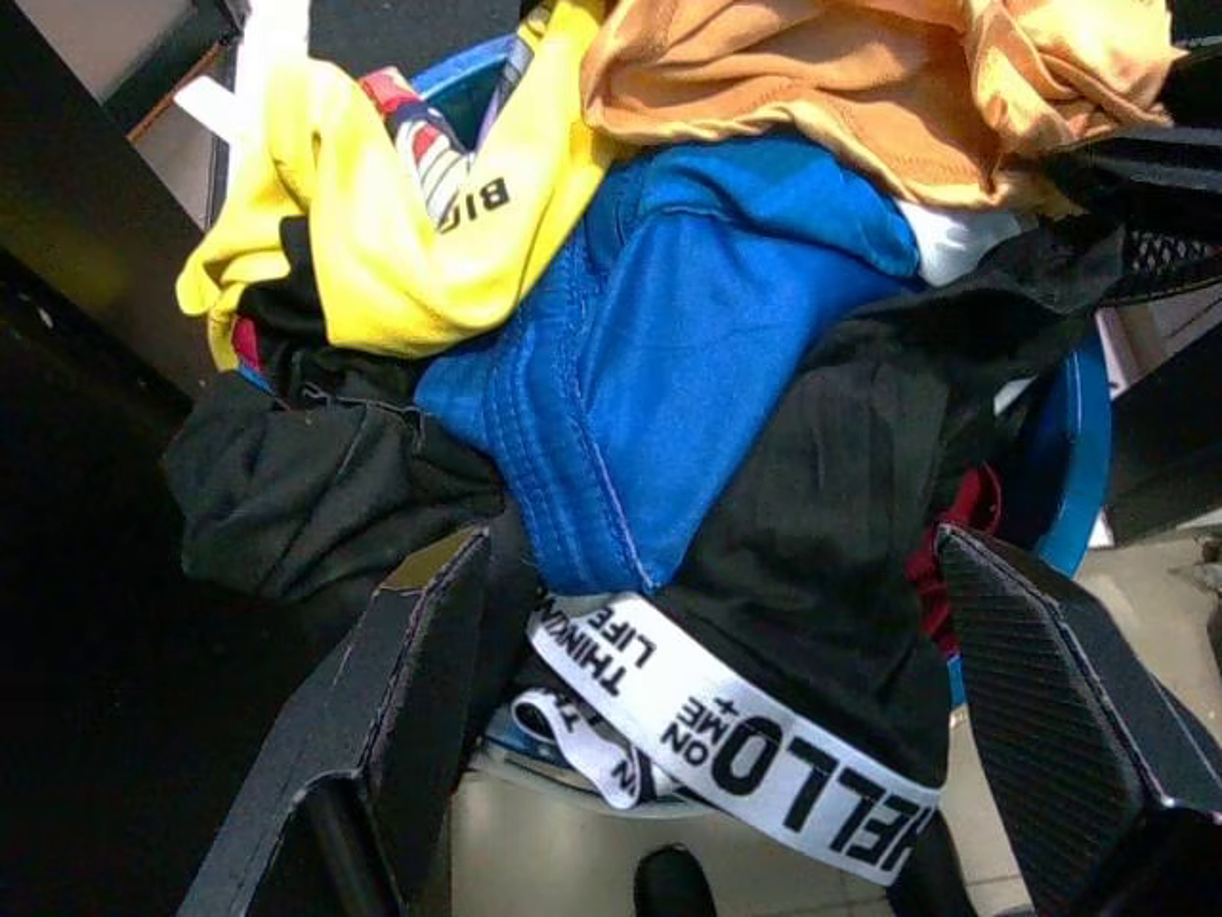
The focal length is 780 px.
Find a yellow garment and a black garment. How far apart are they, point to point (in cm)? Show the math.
Yellow garment: at (927, 94), depth ≈ 24.5 cm
Black garment: at (308, 501), depth ≈ 20.6 cm
Offset in the image plane ≈ 21.9 cm
Depth offset = 24.5 - 20.6 = 3.9 cm
Straight-line distance = √(offset in the image plane² + depth offset²) = √(21.9² + 3.9²) = 22.2 cm
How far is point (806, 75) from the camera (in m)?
0.241
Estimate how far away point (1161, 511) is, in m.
0.750
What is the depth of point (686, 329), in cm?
22.7
